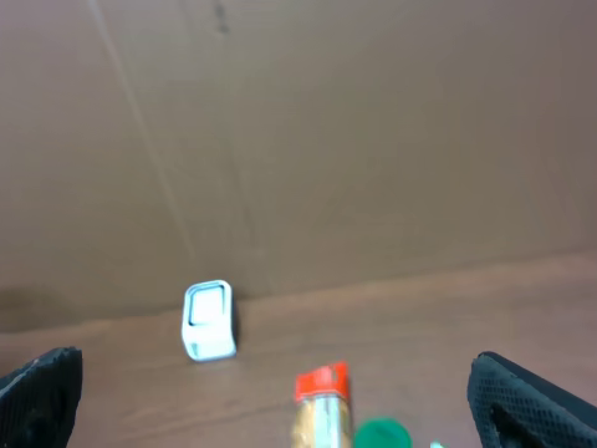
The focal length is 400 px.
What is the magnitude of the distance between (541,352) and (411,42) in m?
0.50

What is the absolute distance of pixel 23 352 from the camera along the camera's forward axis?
0.88 metres

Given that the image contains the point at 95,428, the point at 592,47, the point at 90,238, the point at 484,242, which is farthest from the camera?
the point at 90,238

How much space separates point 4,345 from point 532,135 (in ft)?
3.91

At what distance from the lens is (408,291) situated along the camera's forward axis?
2.562 ft

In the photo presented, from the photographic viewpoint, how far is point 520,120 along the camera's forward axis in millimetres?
662

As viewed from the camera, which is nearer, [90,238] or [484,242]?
[484,242]

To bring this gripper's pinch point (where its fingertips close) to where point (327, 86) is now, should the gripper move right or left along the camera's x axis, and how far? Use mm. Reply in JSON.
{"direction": "right", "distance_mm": 52}

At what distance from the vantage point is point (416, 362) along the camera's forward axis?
2.087 feet

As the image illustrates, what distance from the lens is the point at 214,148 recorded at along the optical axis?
714mm

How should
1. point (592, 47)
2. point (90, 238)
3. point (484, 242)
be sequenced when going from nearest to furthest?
1. point (592, 47)
2. point (484, 242)
3. point (90, 238)

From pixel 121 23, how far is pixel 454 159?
59.1 centimetres

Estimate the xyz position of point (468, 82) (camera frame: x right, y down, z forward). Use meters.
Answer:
(0.264, -0.220, 0.639)

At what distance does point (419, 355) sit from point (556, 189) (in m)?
0.38

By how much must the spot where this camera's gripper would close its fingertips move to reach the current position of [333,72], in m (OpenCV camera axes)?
(0.061, -0.274, 0.547)

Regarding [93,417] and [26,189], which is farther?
[26,189]

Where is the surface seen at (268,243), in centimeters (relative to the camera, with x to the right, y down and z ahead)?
(-6.1, 3.8, 80.2)

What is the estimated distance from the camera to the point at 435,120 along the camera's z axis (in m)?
0.67

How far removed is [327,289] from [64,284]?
0.60 meters

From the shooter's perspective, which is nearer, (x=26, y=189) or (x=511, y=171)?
(x=511, y=171)

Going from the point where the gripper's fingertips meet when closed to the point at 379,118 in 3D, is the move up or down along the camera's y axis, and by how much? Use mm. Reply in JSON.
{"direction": "up", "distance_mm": 208}

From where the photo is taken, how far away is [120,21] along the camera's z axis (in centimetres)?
62.1

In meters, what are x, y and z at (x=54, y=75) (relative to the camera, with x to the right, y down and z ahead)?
(-0.421, -0.256, 0.667)

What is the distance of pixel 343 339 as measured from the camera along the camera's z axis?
71.3 cm

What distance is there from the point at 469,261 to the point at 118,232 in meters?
0.70

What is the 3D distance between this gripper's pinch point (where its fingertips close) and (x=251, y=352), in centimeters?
67.0

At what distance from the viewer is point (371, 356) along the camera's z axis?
2.181 feet
